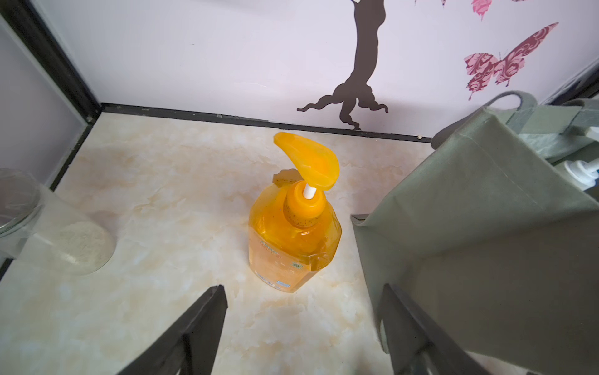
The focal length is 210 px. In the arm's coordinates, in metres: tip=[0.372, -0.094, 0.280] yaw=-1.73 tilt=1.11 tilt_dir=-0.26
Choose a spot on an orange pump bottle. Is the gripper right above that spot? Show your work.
Orange pump bottle: at (293, 233)
Going straight down, the gripper lands at: (266, 329)
Error right in the image ~ 0.006 m
Error up in the image ~ 0.058 m
Image right, in the arm's axes = (cos(yaw), sin(yaw)) = (cos(-1.73), sin(-1.73)) = (-0.159, -0.987)
Image up, in the arm's axes = (-sin(yaw), cos(yaw)) = (0.987, -0.159)
Move = error right * image right + error up * image up = 0.006 * (-0.159, -0.987) + 0.058 * (0.987, -0.159) = (0.056, -0.015) m
New position = tip + move = (0.372, -0.094) + (0.056, -0.015) = (0.428, -0.109) m
Length of the move = sqrt(0.056**2 + (-0.015)**2) = 0.058 m
Lined up (within 0.02 m)? 0.058 >= 0.02, so no
